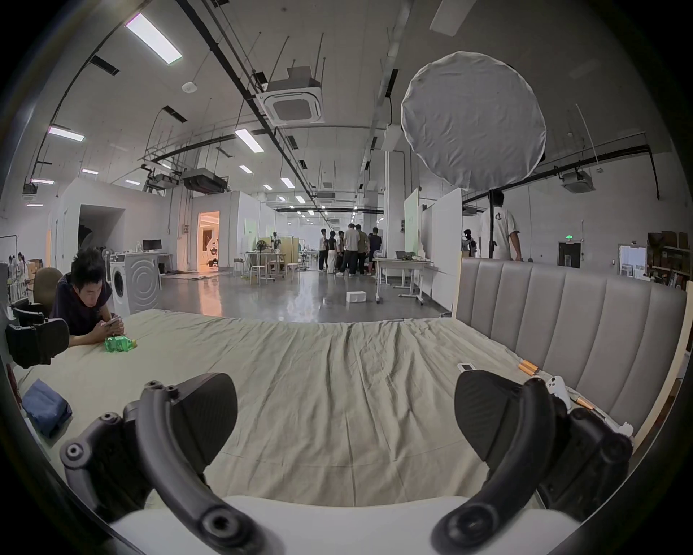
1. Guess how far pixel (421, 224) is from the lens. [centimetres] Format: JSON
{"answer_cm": 389}
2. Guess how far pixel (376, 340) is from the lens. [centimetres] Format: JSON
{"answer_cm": 82}
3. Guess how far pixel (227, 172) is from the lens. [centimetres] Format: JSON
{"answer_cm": 631}
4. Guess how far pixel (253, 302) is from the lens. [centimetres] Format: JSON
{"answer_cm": 334}
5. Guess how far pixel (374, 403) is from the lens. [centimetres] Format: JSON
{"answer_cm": 44}
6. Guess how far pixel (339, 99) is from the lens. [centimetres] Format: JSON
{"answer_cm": 420}
